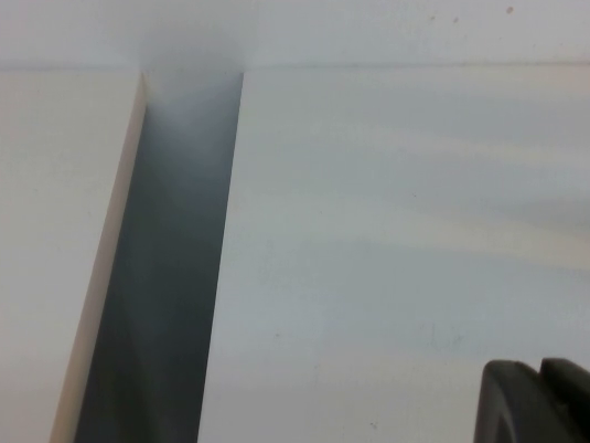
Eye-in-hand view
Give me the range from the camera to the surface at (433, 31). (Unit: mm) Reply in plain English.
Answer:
The surface at (433, 31) has a depth from the camera of 540 millimeters.
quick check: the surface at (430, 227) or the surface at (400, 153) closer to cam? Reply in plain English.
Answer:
Depth-wise, of the surface at (430, 227) and the surface at (400, 153), the nearer is the surface at (430, 227).
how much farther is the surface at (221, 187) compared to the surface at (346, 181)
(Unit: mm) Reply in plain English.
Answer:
The front-to-back separation from the surface at (346, 181) back to the surface at (221, 187) is 197 millimeters.
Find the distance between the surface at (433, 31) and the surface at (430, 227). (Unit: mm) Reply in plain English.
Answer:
From the surface at (433, 31) to the surface at (430, 227) it is 214 millimeters.
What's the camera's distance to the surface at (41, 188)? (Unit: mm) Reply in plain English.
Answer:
From the look of it, the surface at (41, 188) is 423 millimeters from the camera.
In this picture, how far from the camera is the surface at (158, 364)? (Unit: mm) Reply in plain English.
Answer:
From the look of it, the surface at (158, 364) is 768 millimeters from the camera.
